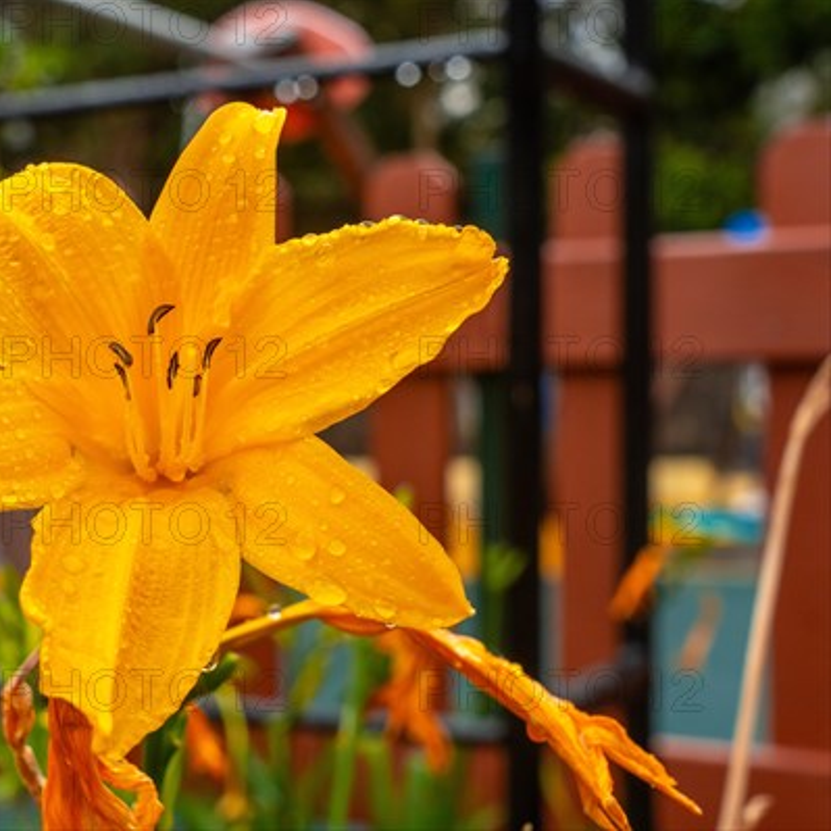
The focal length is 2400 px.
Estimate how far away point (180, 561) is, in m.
0.366
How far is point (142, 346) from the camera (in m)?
0.390
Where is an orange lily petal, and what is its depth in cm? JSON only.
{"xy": [344, 323], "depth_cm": 38.4}
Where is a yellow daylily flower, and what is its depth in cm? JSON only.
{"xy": [167, 411], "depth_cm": 38.5}
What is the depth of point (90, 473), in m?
0.383
